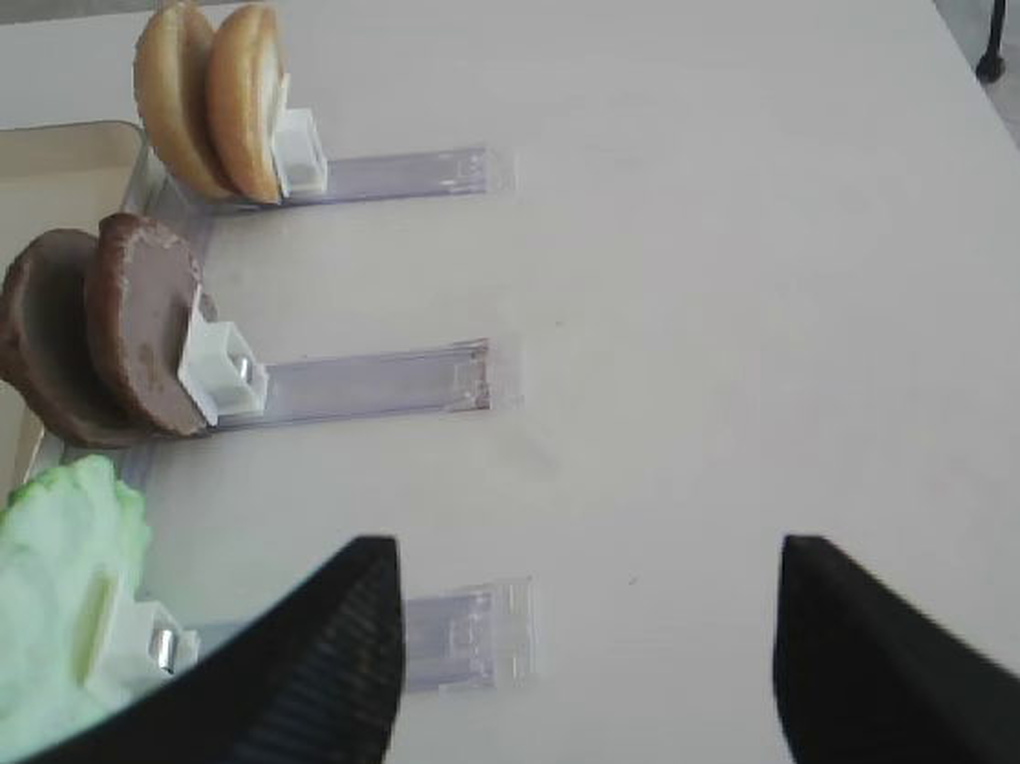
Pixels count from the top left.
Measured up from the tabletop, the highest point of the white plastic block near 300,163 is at 5 cm.
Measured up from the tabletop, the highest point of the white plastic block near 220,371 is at 4 cm.
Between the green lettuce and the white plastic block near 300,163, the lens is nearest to the green lettuce.
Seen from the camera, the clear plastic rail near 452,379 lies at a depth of 41 cm.
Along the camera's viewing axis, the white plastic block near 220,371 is 38 cm out.
